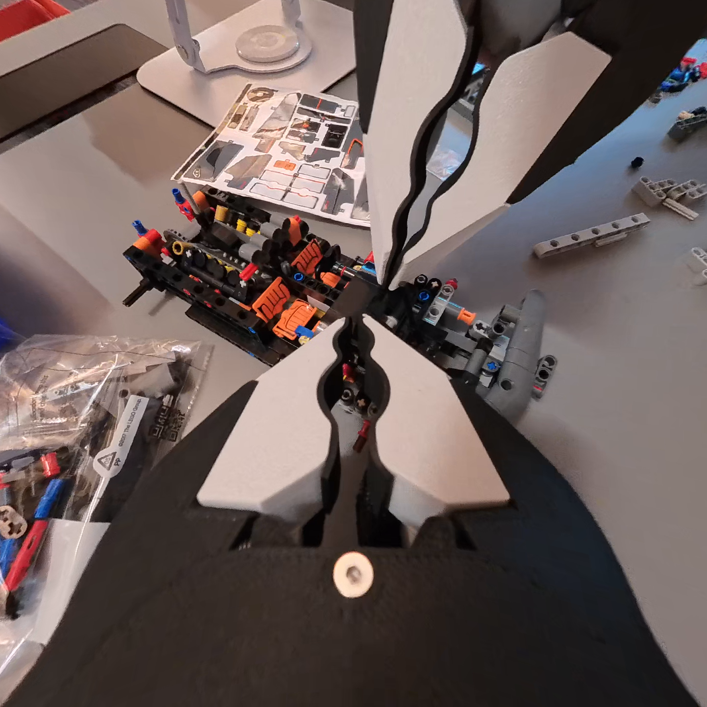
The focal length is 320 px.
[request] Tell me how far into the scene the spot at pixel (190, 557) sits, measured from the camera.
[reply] About 5.5 cm
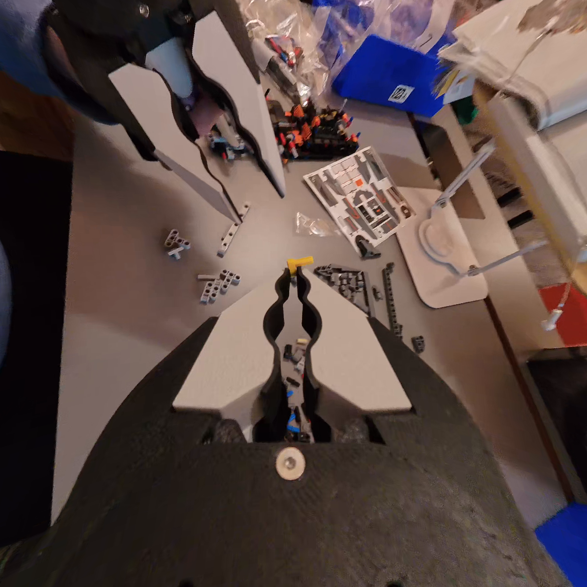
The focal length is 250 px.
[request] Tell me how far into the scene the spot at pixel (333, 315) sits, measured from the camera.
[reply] About 9.6 cm
